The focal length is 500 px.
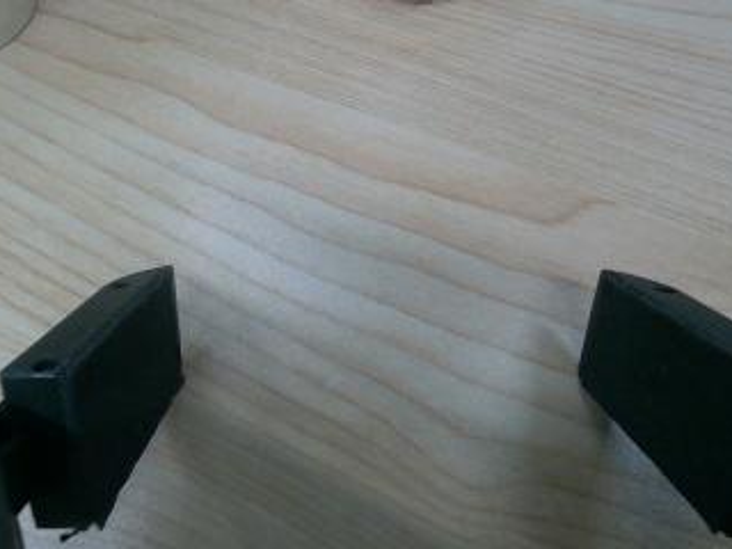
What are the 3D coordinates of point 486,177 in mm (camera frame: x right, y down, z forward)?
(30, -24, 126)

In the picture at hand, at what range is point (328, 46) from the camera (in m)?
0.146

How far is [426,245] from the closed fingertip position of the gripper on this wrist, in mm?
19

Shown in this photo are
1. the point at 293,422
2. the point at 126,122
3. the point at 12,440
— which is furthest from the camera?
the point at 126,122

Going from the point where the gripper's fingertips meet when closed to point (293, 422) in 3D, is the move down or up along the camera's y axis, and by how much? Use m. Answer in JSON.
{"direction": "down", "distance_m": 0.023}

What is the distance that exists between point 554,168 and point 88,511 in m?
0.122

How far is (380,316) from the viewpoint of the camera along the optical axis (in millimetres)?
108

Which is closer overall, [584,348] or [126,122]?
[584,348]

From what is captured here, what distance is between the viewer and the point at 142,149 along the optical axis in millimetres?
125

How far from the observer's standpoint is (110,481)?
6.6cm

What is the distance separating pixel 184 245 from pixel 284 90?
54 millimetres

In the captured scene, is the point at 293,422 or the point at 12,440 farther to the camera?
the point at 293,422

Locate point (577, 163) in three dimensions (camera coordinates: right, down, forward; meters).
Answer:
(0.053, -0.028, 0.130)

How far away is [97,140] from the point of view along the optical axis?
0.413ft

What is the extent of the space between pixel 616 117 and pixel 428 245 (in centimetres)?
6.7

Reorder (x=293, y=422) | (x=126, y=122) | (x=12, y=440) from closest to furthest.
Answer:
(x=12, y=440) → (x=293, y=422) → (x=126, y=122)

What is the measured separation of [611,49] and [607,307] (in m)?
0.102

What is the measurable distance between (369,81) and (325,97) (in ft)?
0.045

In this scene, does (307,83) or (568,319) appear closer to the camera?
(568,319)

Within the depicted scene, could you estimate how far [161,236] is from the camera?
0.114 meters

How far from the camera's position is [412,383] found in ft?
0.335

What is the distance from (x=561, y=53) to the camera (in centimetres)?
14.9

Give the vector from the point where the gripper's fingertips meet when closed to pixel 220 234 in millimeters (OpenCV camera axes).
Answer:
(-35, -16, 3)

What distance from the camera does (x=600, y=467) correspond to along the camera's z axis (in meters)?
0.097

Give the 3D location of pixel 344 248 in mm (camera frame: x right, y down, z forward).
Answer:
(-5, -6, 115)

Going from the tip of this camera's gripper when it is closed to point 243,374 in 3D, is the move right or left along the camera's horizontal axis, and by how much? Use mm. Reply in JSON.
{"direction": "left", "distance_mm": 26}

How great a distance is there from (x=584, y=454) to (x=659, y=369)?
3.0cm
